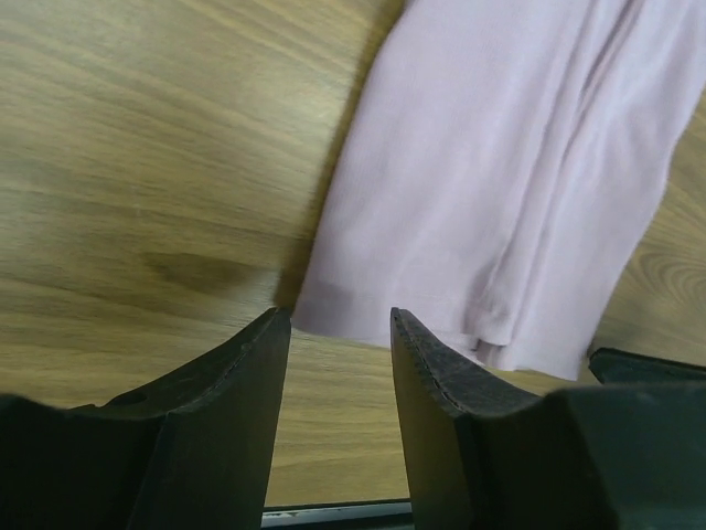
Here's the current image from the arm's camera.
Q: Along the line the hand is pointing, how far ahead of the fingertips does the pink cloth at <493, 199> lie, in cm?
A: Around 7.3 centimeters to go.
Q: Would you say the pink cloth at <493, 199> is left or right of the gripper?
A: The answer is right.
